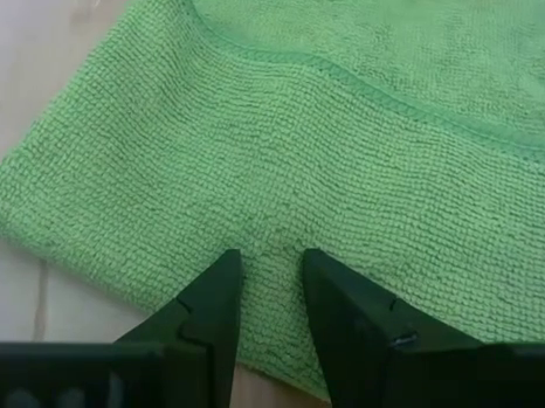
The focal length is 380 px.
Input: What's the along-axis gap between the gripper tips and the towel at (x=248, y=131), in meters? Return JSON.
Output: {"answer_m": 0.021}
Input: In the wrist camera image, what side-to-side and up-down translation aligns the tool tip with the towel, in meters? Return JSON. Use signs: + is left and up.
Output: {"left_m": 0.007, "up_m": 0.034}
